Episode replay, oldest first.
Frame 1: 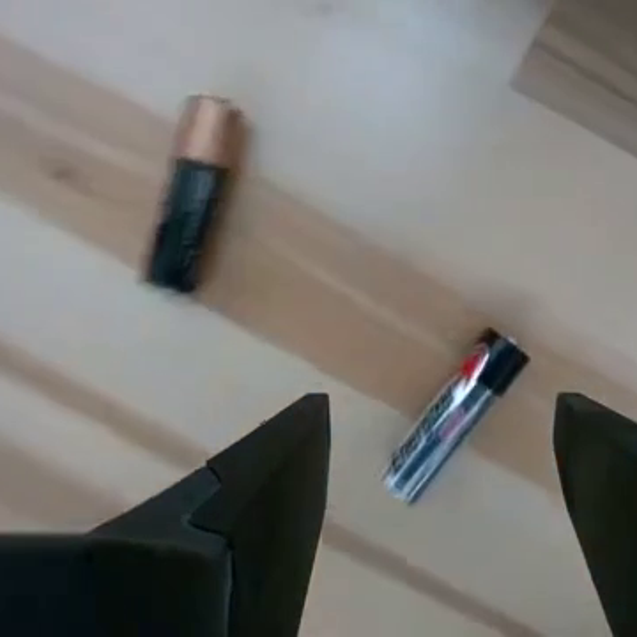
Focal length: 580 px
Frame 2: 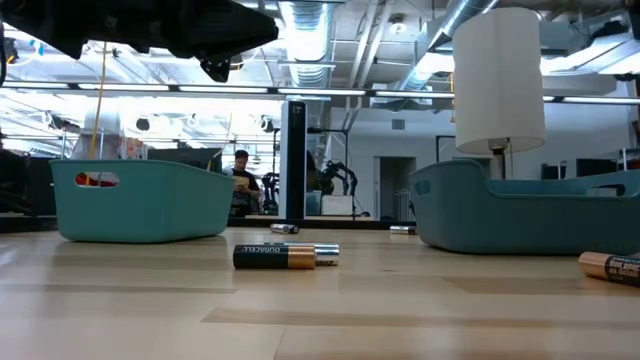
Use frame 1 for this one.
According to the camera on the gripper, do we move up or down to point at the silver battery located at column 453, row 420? down
